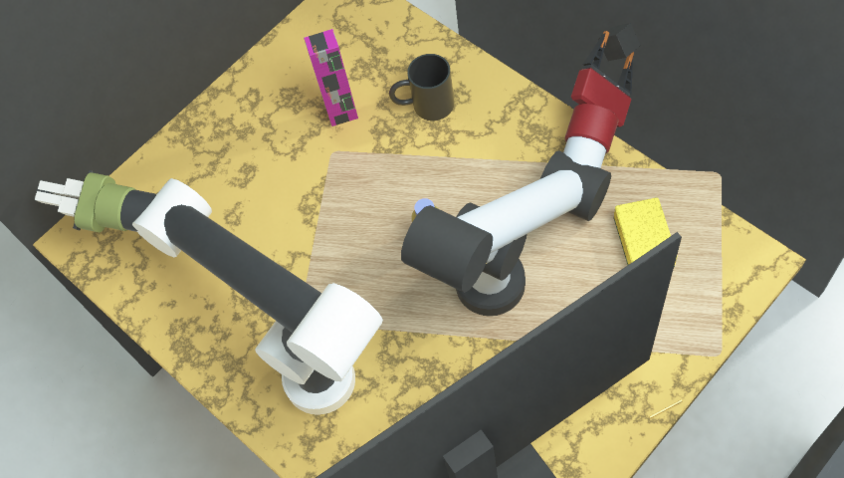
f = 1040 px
Q1. In terms of depth, which comes first from the camera: the sponge @ (640, 227) or the spot at pixel (779, 429)? Use a full sentence.
A1. From the camera's viewpoint, the closer of the sponge @ (640, 227) and the spot at pixel (779, 429) is the sponge @ (640, 227).

Q2. Range to the spot at pixel (532, 379)? Give it in cm. Use a full sentence.
A2. The z-distance from the camera to the spot at pixel (532, 379) is 121 centimeters.

Q3. Say the depth of the mug @ (431, 98). Give it in cm. Use a full sentence.
A3. In camera coordinates, the mug @ (431, 98) has a depth of 171 centimeters.

Q4. Is the spot at pixel (540, 363) or is the box @ (331, 77) the farther one from the camera? Use a full sentence.
A4. Out of the spot at pixel (540, 363) and the box @ (331, 77), the one further from the camera is the box @ (331, 77).

Q5. How far into the scene is the spot at pixel (560, 90), counting from the camera? Give it in cm. Use a full sentence.
A5. In this image, the depth of the spot at pixel (560, 90) is roughly 235 centimeters.

